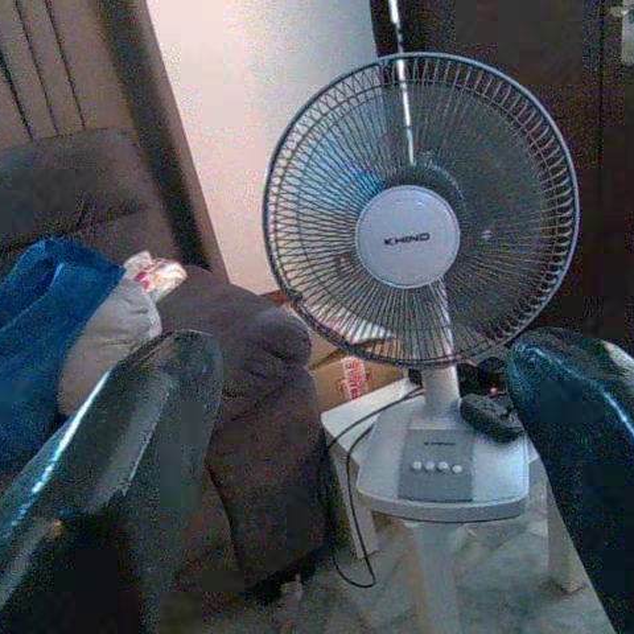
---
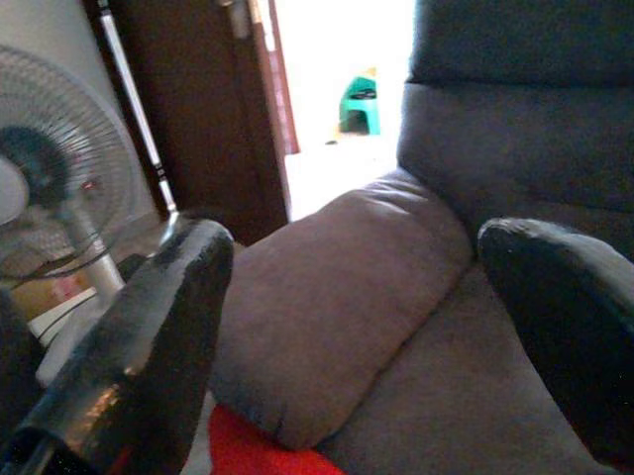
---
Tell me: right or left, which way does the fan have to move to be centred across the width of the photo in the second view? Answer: Right.
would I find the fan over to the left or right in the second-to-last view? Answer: Right.
